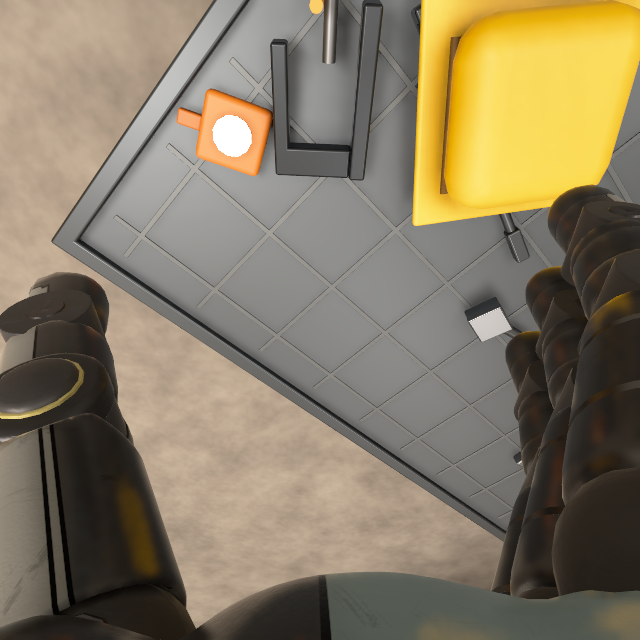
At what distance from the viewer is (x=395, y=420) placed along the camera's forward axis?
35.74 inches

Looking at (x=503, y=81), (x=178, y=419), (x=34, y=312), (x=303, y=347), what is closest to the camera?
(x=34, y=312)

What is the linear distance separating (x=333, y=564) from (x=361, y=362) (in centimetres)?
259.4

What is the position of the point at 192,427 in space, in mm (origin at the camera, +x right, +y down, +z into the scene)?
(-632, 533, 2047)

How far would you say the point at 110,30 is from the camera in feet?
3.778

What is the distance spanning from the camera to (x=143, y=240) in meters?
0.654

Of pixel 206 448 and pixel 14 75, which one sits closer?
pixel 14 75

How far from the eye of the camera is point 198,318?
74.2 centimetres

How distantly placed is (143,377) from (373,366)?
54.46 inches

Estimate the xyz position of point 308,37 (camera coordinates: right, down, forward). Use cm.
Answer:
(-1.4, -35.3, 51.6)

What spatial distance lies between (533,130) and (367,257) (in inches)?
11.38

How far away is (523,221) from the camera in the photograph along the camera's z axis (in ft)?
2.168

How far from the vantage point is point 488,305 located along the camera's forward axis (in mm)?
722

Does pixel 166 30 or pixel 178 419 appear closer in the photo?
pixel 166 30

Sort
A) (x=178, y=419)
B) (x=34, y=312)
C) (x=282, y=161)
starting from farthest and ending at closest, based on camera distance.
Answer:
1. (x=178, y=419)
2. (x=282, y=161)
3. (x=34, y=312)

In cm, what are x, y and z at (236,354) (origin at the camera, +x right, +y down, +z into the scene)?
(-15.6, 6.4, 77.2)

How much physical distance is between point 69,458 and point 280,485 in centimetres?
243.7

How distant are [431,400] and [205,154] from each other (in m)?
0.641

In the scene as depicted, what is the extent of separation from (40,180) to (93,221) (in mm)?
982

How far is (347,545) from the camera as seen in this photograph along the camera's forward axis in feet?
8.915

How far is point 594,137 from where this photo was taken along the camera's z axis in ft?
1.634

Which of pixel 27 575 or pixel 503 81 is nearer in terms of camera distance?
pixel 27 575

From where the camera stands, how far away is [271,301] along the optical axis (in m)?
0.728
